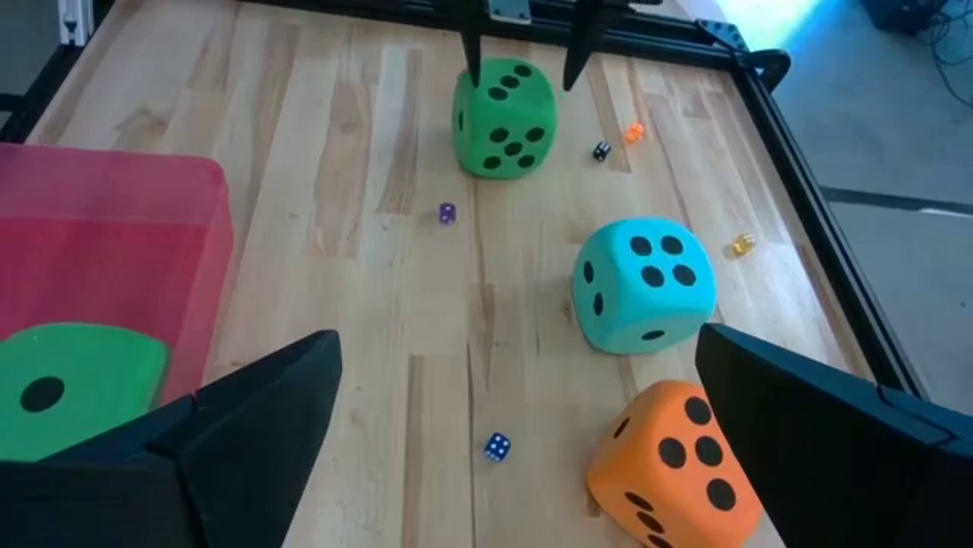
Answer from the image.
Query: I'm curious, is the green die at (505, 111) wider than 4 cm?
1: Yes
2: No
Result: 1
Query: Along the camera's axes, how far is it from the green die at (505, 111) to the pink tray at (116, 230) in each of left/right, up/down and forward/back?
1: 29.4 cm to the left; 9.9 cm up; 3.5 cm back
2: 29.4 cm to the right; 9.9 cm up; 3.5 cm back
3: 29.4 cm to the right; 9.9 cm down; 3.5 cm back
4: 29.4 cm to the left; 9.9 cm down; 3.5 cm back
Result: 4
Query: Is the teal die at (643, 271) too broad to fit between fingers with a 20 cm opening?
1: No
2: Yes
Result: 1
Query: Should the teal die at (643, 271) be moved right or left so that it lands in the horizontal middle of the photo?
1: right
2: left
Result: 2
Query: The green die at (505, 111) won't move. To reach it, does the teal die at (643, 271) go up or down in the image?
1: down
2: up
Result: 2
